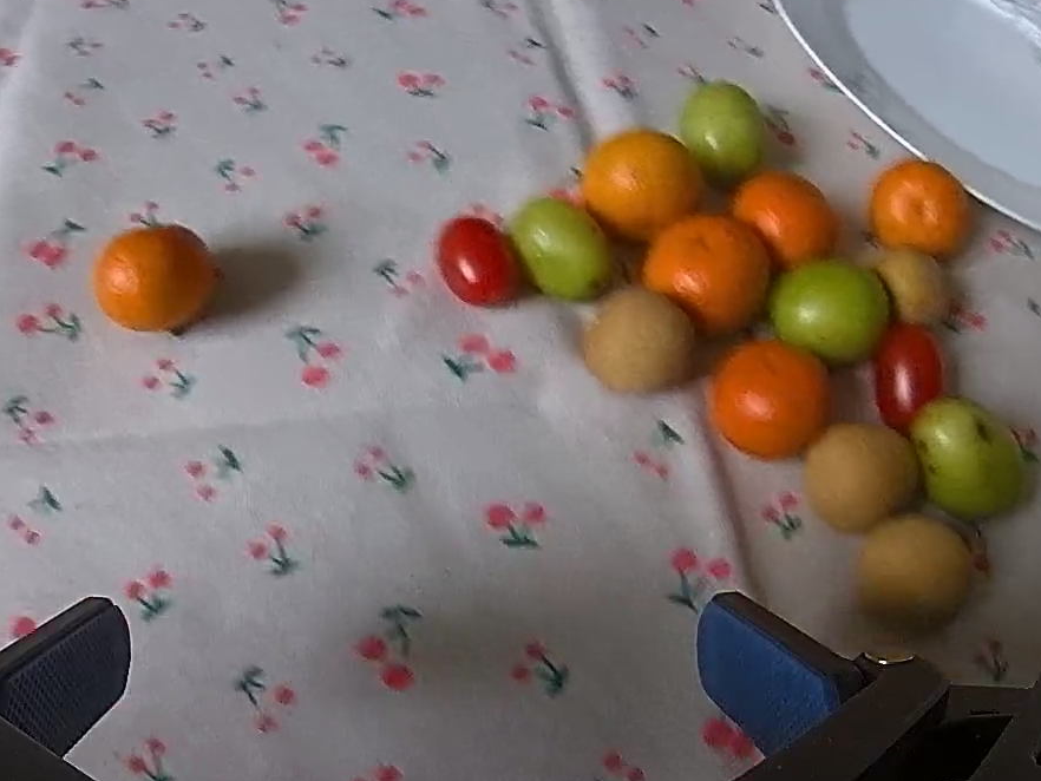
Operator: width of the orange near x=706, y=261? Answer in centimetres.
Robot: approximately 3.3 cm
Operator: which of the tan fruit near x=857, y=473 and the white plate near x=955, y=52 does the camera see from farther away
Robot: the white plate
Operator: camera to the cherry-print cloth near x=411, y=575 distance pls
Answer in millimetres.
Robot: approximately 197 mm
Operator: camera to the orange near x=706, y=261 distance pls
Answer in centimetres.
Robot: approximately 21.4 cm
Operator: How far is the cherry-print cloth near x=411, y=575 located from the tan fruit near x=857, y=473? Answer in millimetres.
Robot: approximately 107 mm
